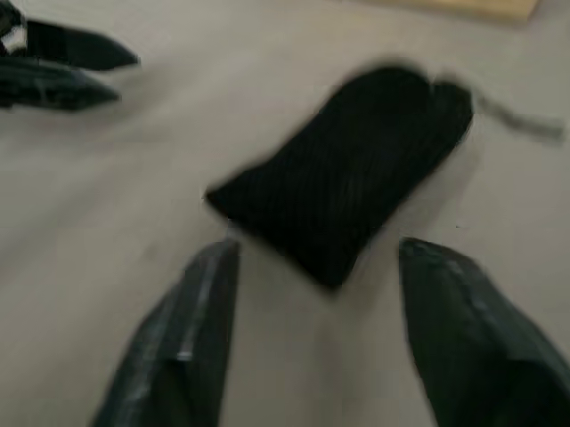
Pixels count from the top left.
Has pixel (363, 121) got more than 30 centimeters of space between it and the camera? nope
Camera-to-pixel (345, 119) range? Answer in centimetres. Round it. 20
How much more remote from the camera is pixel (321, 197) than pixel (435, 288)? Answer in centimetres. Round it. 9
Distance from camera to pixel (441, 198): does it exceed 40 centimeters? nope
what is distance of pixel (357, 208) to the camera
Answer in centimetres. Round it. 16
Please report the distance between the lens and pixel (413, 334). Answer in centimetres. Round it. 9
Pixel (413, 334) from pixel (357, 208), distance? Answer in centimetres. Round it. 8
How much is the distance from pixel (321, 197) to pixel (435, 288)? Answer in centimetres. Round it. 10
